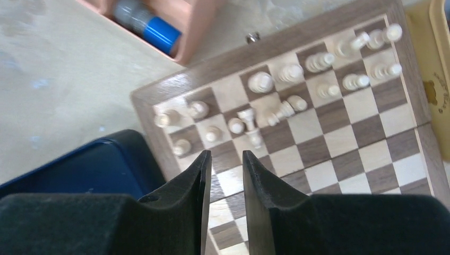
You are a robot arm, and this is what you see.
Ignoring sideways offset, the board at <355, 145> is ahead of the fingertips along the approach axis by 59 mm.
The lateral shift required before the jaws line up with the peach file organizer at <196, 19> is 27 mm to the left.
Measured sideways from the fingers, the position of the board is 136 mm to the right.
